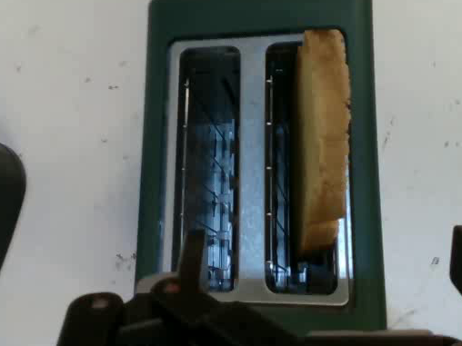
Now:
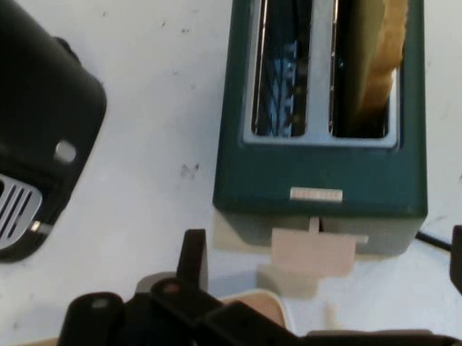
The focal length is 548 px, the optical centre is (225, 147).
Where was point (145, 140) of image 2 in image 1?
[72, 224]
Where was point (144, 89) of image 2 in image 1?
[69, 161]
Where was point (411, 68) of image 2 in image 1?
[363, 194]
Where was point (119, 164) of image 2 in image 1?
[44, 255]
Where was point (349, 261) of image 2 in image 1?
out of view
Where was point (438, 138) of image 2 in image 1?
[407, 213]
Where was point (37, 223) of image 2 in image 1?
out of view
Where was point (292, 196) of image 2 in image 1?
out of view
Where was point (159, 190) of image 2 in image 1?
[92, 285]
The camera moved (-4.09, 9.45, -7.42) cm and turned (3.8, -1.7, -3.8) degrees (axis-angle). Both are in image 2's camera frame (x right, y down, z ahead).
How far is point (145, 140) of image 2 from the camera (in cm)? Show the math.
Match in image 1: (72, 224)
Lens distortion: small
Without the rotation = (72, 224) rotated by (-3.8, 1.7, 3.8) degrees = (82, 251)
Disparity in y = 251 − 140 = 111 px
Pixels from centre = 251 − 147 = 104 px
Depth = (focal length × move down − pixels from centre × move ahead) ÷ disparity = (548 × 9.45 − 104 × (-7.42)) ÷ 111 = (5178.6 − (-771.68)) ÷ 111 = 5950.28 ÷ 111 = 53.6 cm
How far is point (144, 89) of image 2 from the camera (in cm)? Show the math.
Match in image 1: (69, 161)
Lens distortion: small
Without the rotation = (69, 161) rotated by (-3.8, 1.7, 3.8) degrees = (84, 187)
Disparity in y = 187 − 89 = 98 px
Pixels from centre = 187 − 147 = 40 px
Depth = (focal length × move down − pixels from centre × move ahead) ÷ disparity = (548 × 9.45 − 40 × (-7.42)) ÷ 98 = (5178.6 − (-296.8)) ÷ 98 = 5475.4 ÷ 98 = 55.9 cm
